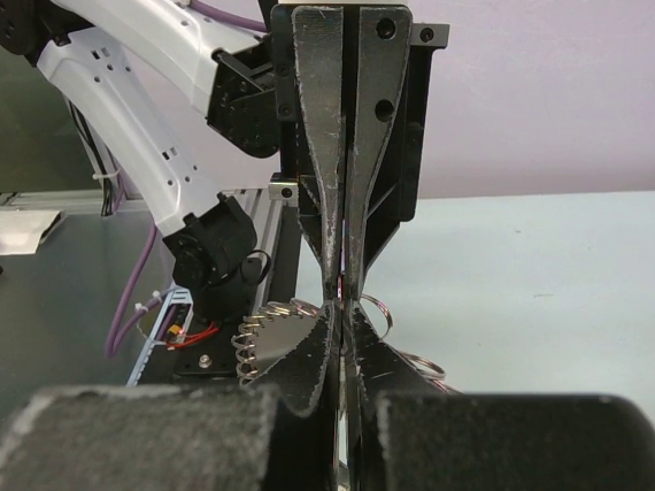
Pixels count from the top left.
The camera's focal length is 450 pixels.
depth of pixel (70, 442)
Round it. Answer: 3cm
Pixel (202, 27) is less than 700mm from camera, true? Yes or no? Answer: Yes
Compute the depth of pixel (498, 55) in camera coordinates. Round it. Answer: 66cm
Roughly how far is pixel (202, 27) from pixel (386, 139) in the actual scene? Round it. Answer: 22cm
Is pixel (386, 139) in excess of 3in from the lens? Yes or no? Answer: Yes
